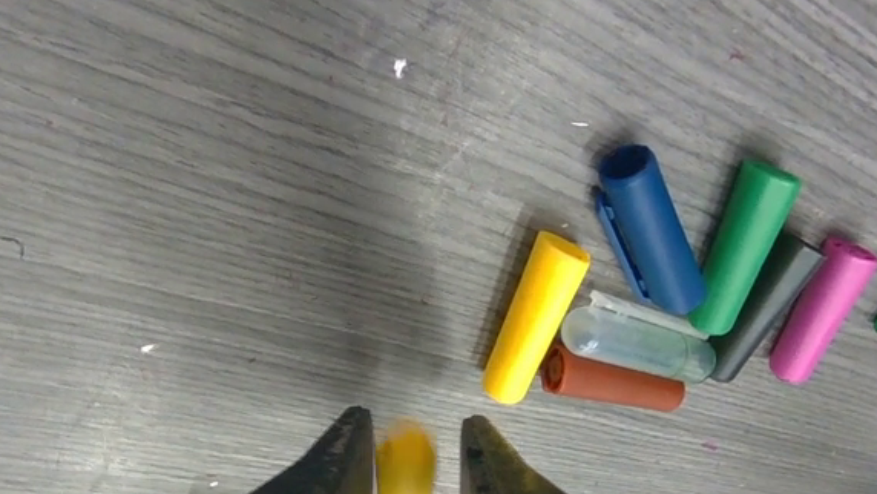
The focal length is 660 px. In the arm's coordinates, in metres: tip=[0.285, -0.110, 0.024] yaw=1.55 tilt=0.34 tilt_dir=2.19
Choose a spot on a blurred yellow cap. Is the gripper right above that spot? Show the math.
Blurred yellow cap: pixel (404, 493)
Going straight down, the gripper lands at: (413, 425)
Gap right in the picture ≈ -0.006 m
Gap up in the picture ≈ -0.003 m
Picture right, in the arm's axes = (cos(yaw), sin(yaw)) = (cos(1.55), sin(1.55)) = (0.021, 1.000)
Picture up, in the arm's axes = (-sin(yaw), cos(yaw)) = (-1.000, 0.021)
Move = gap right × picture right + gap up × picture up = -0.006 × (0.021, 1.000) + (-0.003) × (-1.000, 0.021) = (0.003, -0.006) m
New position = tip + move = (0.285, -0.110) + (0.003, -0.006) = (0.288, -0.116) m
Distance to move = √(0.003² + (-0.006)²) = 0.007 m
Lined up (within 0.02 m)? 0.007 < 0.02, so yes
